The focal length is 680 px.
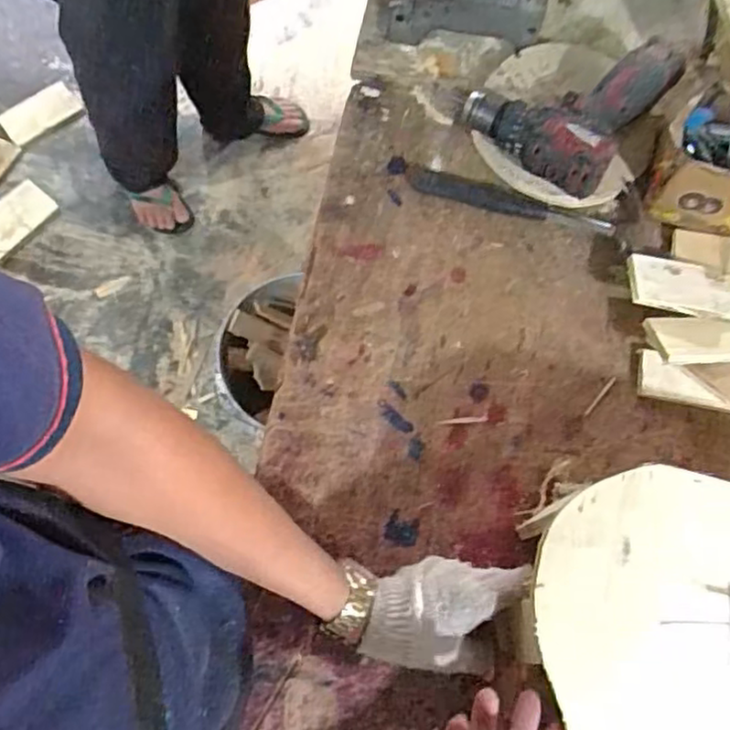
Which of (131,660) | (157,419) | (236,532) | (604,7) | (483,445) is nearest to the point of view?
(131,660)

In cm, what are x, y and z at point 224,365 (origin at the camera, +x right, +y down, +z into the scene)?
(-23.1, 0.3, 111.1)

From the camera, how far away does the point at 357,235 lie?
0.685 m

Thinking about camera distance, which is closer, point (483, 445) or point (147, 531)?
point (147, 531)

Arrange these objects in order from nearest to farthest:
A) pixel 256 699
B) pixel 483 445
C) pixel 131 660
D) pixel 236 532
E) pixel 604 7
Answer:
pixel 131 660 → pixel 236 532 → pixel 256 699 → pixel 483 445 → pixel 604 7

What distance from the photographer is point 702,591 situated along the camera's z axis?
0.457m

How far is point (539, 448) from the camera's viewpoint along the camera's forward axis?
24.11 inches

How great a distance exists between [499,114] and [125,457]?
47.4cm

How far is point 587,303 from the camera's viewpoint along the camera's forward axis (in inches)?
26.00

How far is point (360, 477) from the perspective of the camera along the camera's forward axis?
0.602 m

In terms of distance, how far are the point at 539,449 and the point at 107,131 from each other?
3.684ft

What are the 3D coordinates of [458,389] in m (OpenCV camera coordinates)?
(0.086, 0.024, 0.628)

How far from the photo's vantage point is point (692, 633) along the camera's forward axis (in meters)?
0.451

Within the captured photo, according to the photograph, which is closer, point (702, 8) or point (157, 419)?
point (157, 419)

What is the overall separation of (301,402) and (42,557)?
1.071 feet

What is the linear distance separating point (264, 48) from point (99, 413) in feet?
4.685

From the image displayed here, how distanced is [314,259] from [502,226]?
18.8 cm

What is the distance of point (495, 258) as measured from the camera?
673 mm

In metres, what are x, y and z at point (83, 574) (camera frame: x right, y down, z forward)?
(-0.137, 0.102, 0.320)

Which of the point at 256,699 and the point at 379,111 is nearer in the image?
the point at 256,699

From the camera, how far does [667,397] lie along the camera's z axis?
620 millimetres

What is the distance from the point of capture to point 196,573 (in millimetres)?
441

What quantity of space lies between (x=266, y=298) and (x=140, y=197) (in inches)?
19.92
